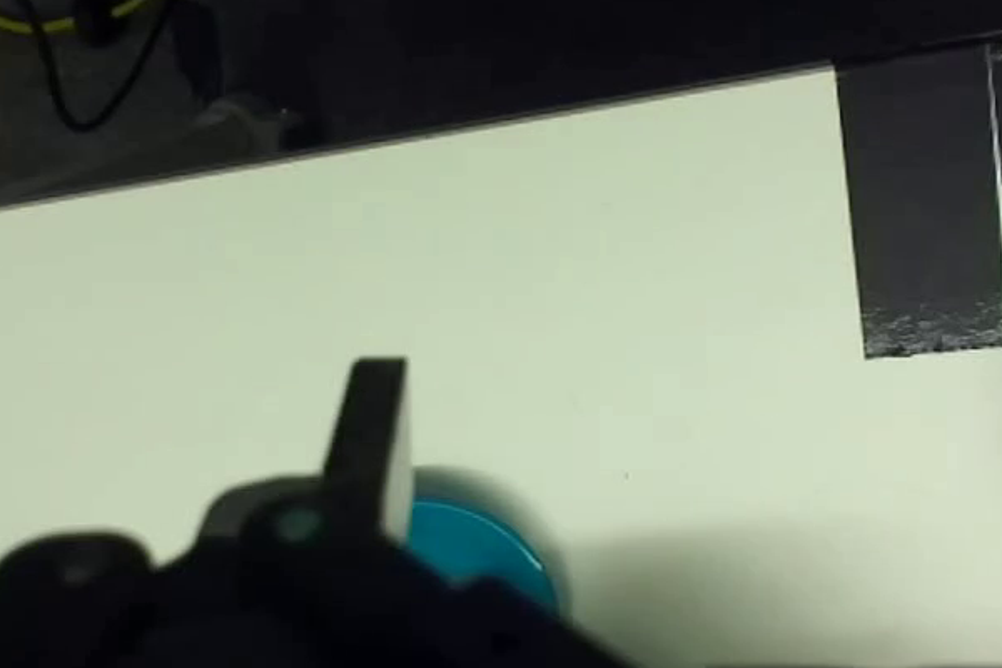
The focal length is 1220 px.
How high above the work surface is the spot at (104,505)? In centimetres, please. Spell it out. Zero centimetres
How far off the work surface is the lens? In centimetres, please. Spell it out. Forty-four centimetres
